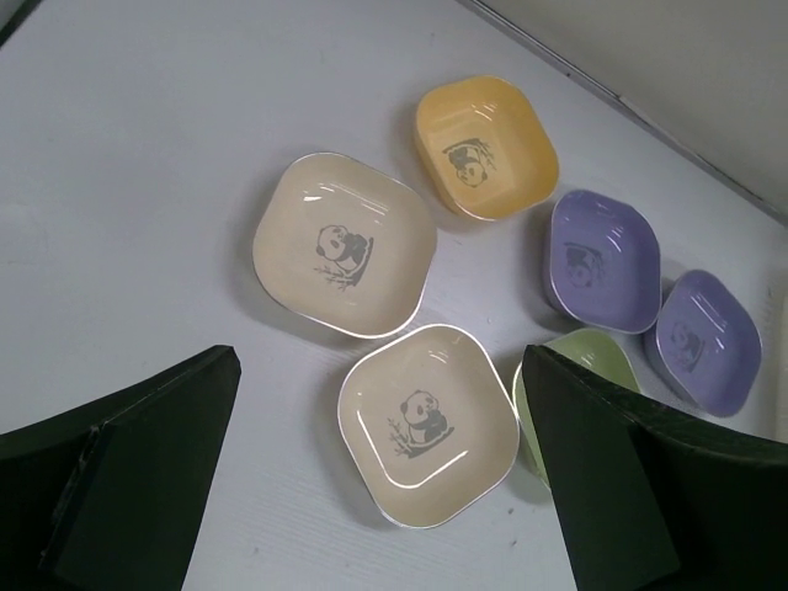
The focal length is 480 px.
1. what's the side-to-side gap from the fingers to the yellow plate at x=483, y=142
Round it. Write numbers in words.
right ten centimetres
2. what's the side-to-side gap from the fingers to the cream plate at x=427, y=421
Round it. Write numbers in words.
right three centimetres
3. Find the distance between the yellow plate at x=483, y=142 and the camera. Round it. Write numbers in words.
fifty centimetres
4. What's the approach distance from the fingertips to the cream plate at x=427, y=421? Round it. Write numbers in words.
ten centimetres
